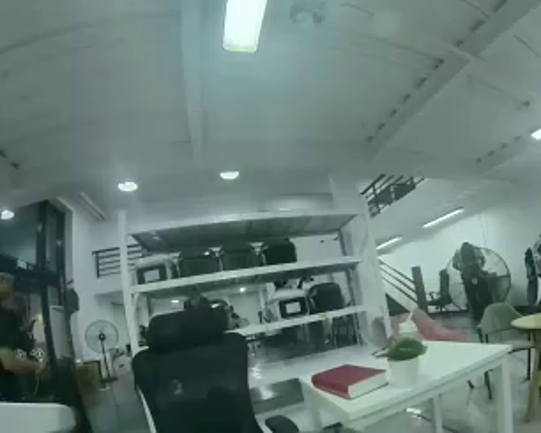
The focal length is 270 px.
<question>Does the plant at (402, 352) appear deeper in the image than the surface at (149, 234)?</question>
<answer>no</answer>
<question>Need depth of the surface at (336, 326) from the camera. I need it in m.</question>
<answer>Roughly 4.59 meters from the viewpoint.</answer>
<question>what depth is the surface at (435, 140) at
I need it in m.</question>
<answer>About 3.04 meters.</answer>
<question>What is the depth value of the surface at (182, 248)? I need it in m.</question>
<answer>That's 2.55 meters.</answer>
<question>What's the distance between the surface at (262, 370) and the plant at (402, 352)? I need it in m.</question>
<answer>It's about 1.70 meters.</answer>
